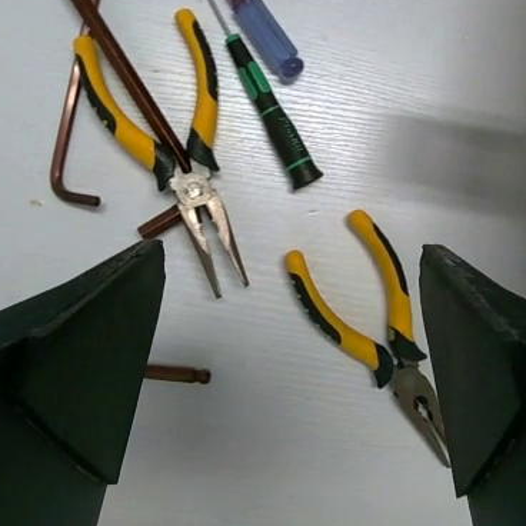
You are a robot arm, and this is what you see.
<question>Suppose the image is a map with north at the top. Is the green-handled screwdriver located at x=270, y=117 north of the blue-handled screwdriver located at x=256, y=22? Return JSON.</question>
<answer>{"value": "no"}</answer>
<question>Looking from the bottom of the picture upward, is the green-handled screwdriver located at x=270, y=117 seen later than the blue-handled screwdriver located at x=256, y=22? Return JSON.</question>
<answer>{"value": "no"}</answer>
